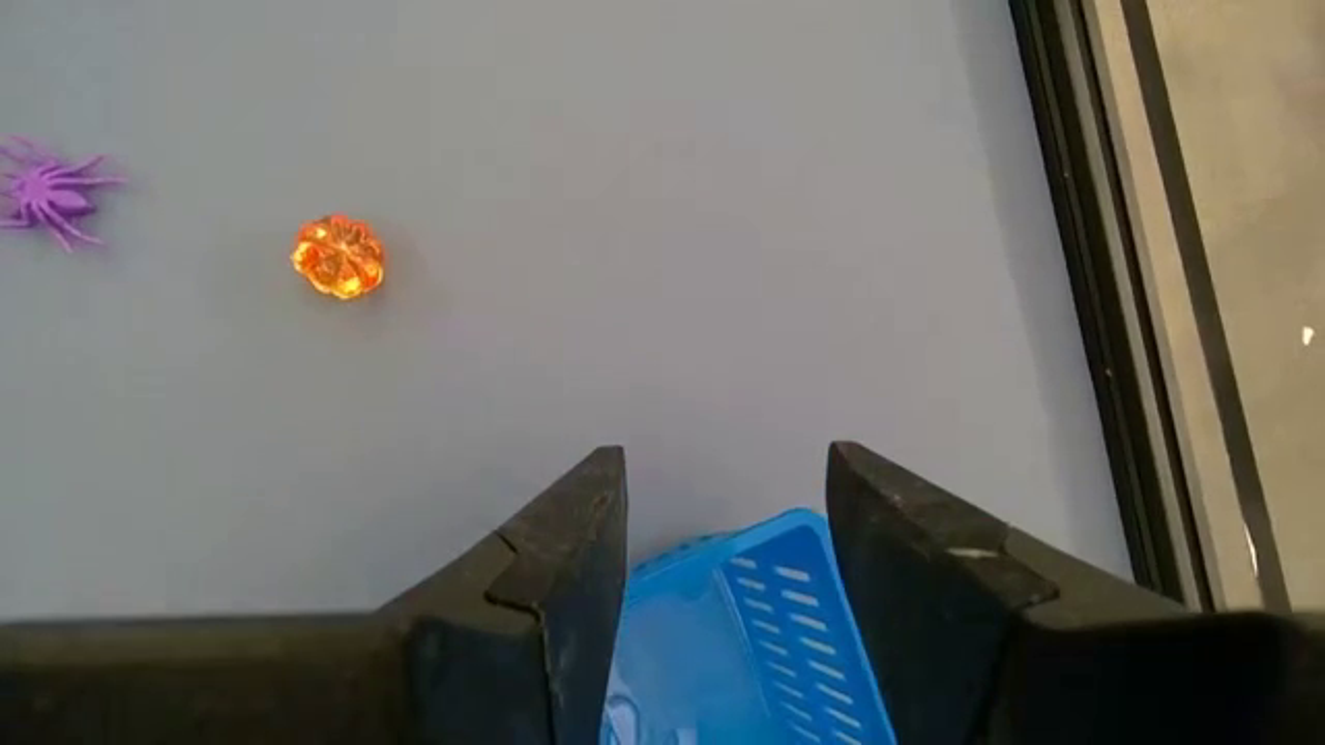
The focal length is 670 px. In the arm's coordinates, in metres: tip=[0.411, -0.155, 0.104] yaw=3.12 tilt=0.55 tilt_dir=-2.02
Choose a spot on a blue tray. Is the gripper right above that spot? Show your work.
Blue tray: at (756, 642)
Spot straight below the gripper: (607, 474)
Gap right in the image ≈ 0.049 m
Gap up in the image ≈ -0.053 m
Image right, in the arm's axes = (cos(yaw), sin(yaw)) = (cos(3.12), sin(3.12)) = (-1.000, 0.022)
Image up, in the arm's axes = (-sin(yaw), cos(yaw)) = (-0.022, -1.000)
Move = gap right × image right + gap up × image up = 0.049 × (-1.000, 0.022) + (-0.053) × (-0.022, -1.000) = (-0.048, 0.054) m
Target = tip + move = (0.411, -0.155) + (-0.048, 0.054) = (0.363, -0.101) m
Distance to move = √((-0.048)² + 0.054²) = 0.072 m
Lined up (within 0.02 m)? 0.072 ≥ 0.02, so no
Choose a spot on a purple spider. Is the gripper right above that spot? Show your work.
Purple spider: at (50, 187)
Spot straight below the gripper: (607, 474)
Gap right in the image ≈ -0.152 m
Gap up in the image ≈ 0.074 m
Image right, in the arm's axes = (cos(yaw), sin(yaw)) = (cos(3.12), sin(3.12)) = (-1.000, 0.022)
Image up, in the arm's axes = (-sin(yaw), cos(yaw)) = (-0.022, -1.000)
Move = gap right × image right + gap up × image up = -0.152 × (-1.000, 0.022) + 0.074 × (-0.022, -1.000) = (0.150, -0.077) m
Target = tip + move = (0.411, -0.155) + (0.150, -0.077) = (0.561, -0.232) m
Distance to move = √(0.150² + (-0.077)²) = 0.169 m
Lined up (within 0.02 m)? 0.169 ≥ 0.02, so no
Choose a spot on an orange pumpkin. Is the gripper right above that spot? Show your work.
Orange pumpkin: at (338, 257)
Spot straight below the gripper: (607, 474)
Gap right in the image ≈ -0.078 m
Gap up in the image ≈ 0.058 m
Image right, in the arm's axes = (cos(yaw), sin(yaw)) = (cos(3.12), sin(3.12)) = (-1.000, 0.022)
Image up, in the arm's axes = (-sin(yaw), cos(yaw)) = (-0.022, -1.000)
Move = gap right × image right + gap up × image up = -0.078 × (-1.000, 0.022) + 0.058 × (-0.022, -1.000) = (0.077, -0.060) m
Target = tip + move = (0.411, -0.155) + (0.077, -0.060) = (0.488, -0.215) m
Distance to move = √(0.077² + (-0.060)²) = 0.098 m
Lined up (within 0.02 m)? 0.098 ≥ 0.02, so no
